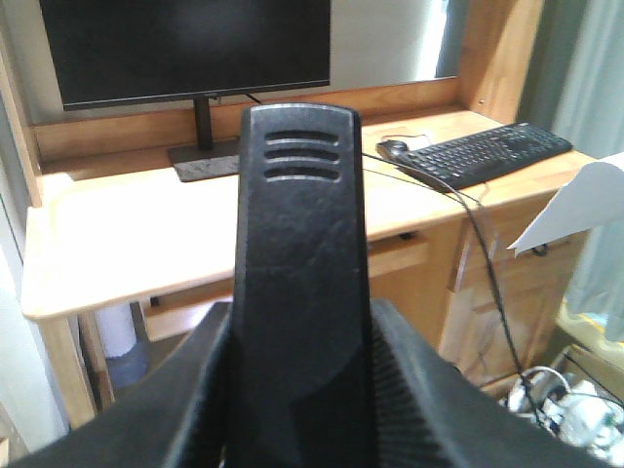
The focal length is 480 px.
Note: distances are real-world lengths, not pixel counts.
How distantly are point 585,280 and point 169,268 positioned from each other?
1.529 metres

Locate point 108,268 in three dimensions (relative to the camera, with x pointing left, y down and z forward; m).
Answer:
(0.280, 0.084, 0.707)

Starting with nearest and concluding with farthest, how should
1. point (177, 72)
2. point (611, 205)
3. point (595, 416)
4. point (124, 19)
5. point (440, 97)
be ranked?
point (611, 205), point (124, 19), point (177, 72), point (595, 416), point (440, 97)

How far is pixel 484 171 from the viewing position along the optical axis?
3.224ft

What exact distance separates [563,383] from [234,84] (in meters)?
1.170

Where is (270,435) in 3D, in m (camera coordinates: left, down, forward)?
(0.006, 0.046, 0.100)

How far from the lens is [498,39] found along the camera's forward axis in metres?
1.258

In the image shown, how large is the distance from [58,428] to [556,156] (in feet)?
4.229

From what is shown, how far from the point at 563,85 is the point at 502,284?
2.857ft

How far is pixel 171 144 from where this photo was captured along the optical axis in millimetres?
1134

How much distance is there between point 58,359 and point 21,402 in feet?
1.440

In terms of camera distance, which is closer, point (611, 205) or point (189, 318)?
point (611, 205)

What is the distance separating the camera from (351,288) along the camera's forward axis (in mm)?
111

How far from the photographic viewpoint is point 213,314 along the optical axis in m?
0.111

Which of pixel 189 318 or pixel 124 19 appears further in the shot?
pixel 124 19

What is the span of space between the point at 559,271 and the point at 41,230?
1.126 m

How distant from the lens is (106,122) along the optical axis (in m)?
1.055

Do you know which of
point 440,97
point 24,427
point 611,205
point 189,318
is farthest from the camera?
point 440,97

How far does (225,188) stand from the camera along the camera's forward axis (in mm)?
941

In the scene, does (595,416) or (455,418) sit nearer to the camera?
(455,418)

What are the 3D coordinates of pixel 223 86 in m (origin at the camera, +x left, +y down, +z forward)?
(0.149, -0.247, 0.947)

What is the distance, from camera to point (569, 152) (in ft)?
3.689

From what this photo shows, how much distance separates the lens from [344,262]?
0.113 meters
